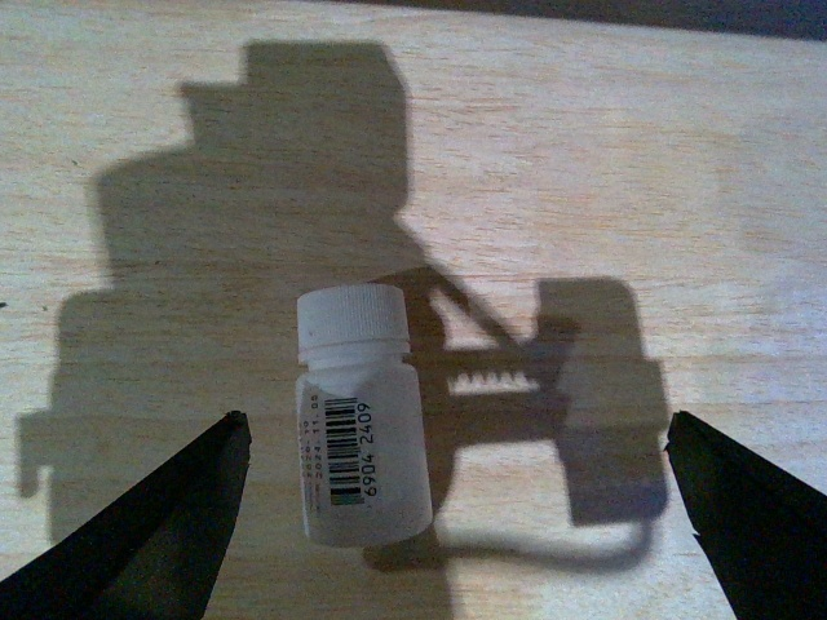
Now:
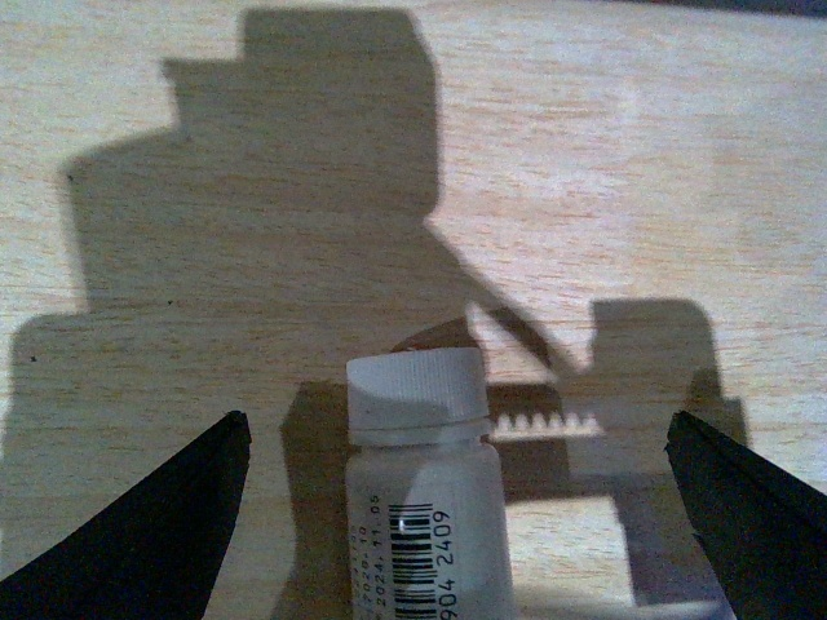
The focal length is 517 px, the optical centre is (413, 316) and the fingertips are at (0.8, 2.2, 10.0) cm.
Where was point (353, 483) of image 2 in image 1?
[300, 389]
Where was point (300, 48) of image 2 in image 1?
[292, 73]
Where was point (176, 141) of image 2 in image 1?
[185, 145]
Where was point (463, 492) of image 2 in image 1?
[382, 391]
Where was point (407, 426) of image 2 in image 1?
[340, 342]
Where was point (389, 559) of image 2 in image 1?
[324, 442]
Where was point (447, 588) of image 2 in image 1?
[368, 460]
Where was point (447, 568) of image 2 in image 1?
[368, 446]
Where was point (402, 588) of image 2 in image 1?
[334, 461]
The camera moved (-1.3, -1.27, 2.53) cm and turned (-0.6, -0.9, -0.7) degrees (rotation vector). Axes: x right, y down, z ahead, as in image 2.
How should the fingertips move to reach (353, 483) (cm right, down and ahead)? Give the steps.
Same point in image 1: (300, 389)
Lens distortion: small
Without the rotation = (300, 389) rotated by (0.6, 0.9, 0.7) degrees = (308, 382)
Parallax in y = 382 - 483 = -101 px
Pixels from centre = 382 - 316 = 66 px
Depth = (focal length * move down - pixels from centre * move ahead) / parallax = (517 * (-1.27) - 66 * 2.53) / (-101) = (-656.59 - 166.98) / (-101) = -823.57 / (-101) = 8.2 cm
Right of the camera = (x - centre x) * depth / focal length = (353 - 413) * 8.2 / 517 = -1.0 cm
Down from the camera = (y - centre y) * depth / focal length = (483 - 316) * 8.2 / 517 = 2.6 cm
From the fingertips = (right, down, depth) - fingertips = (-1.0, 2.6, 8.2) - (0.8, 2.2, 10.0) = (-1.8, 0.4, -1.8) cm
Is that point where the fingertips would close? yes
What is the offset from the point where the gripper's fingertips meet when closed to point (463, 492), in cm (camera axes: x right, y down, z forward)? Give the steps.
Same point in image 1: (382, 391)
Lens distortion: small
Without the rotation = (382, 391) rotated by (0.6, 0.9, 0.7) degrees = (389, 385)
Parallax in y = 385 - 492 = -107 px
Pixels from centre = 385 - 316 = 69 px
Depth = (focal length * move down - pixels from centre * move ahead) / parallax = (517 * (-1.27) - 69 * 2.53) / (-107) = (-656.59 - 174.57) / (-107) = -831.16 / (-107) = 7.8 cm
Right of the camera = (x - centre x) * depth / focal length = (463 - 413) * 7.8 / 517 = 0.8 cm
Down from the camera = (y - centre y) * depth / focal length = (492 - 316) * 7.8 / 517 = 2.7 cm
From the fingertips = (right, down, depth) - fingertips = (0.8, 2.7, 7.8) - (0.8, 2.2, 10.0) = (0.0, 0.5, -2.2) cm
Is that point where the fingertips would close? yes
